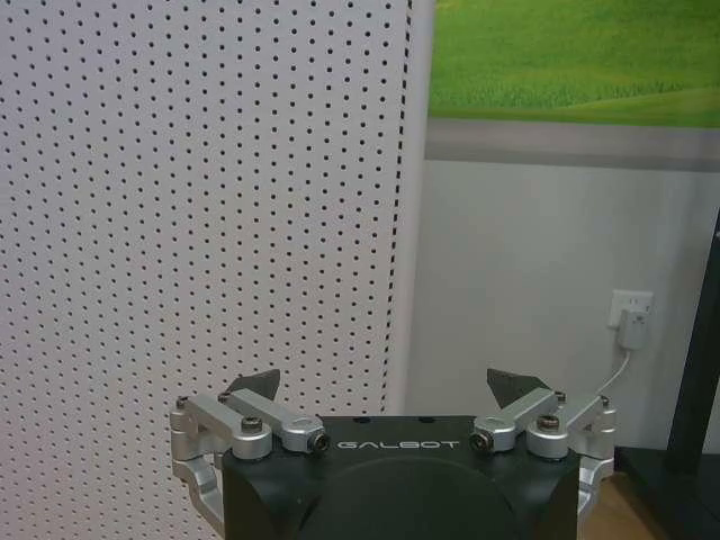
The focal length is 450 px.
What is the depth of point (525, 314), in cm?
100.2
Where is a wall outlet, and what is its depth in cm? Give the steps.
Location: (633, 300)
Edges: (611, 308), (650, 310)
Apparent size = √((650 − 611)² + (310 − 308)²) = 39 px
Real size ≈ 8.2 cm
Depth = focal length × real size ÷ apparent size = 450 × 8.2 ÷ 39 = 94.6 cm
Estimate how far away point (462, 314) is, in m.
1.015
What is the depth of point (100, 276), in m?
0.486
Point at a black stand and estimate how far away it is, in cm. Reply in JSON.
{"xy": [676, 478], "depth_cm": 89.0}
